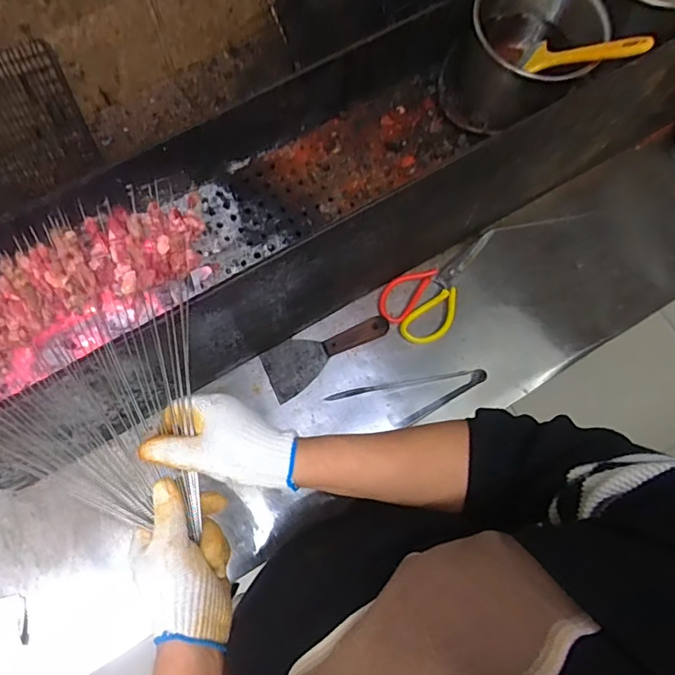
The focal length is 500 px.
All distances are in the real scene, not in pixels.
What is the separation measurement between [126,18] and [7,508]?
754 millimetres

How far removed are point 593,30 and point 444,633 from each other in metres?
0.728

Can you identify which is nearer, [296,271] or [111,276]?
[111,276]

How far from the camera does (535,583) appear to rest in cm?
25.9

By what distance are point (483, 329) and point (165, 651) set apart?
1.996ft

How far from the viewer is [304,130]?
2.260 ft

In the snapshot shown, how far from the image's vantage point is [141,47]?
0.834 metres

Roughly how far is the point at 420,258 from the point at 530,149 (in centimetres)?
20.6

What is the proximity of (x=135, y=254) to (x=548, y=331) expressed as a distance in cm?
64.8

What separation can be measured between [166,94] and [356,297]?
478mm

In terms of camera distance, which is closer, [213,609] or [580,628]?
[580,628]

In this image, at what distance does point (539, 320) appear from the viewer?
2.772ft

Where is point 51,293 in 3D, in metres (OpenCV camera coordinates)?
(-0.282, -0.043, 0.476)

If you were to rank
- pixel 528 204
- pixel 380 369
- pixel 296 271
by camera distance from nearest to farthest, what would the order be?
1. pixel 296 271
2. pixel 380 369
3. pixel 528 204

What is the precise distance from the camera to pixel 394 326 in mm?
792

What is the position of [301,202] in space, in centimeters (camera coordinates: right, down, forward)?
(-4.8, -17.1, 66.5)

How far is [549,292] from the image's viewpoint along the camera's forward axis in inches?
33.04

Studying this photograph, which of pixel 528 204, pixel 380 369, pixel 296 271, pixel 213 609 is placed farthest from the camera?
pixel 528 204

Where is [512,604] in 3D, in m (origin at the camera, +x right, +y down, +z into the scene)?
(0.088, 0.136, 0.252)

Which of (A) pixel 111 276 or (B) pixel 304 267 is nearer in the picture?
(A) pixel 111 276

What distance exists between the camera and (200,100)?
2.877 ft

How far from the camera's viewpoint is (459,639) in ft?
0.806

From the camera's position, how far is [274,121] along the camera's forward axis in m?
0.634
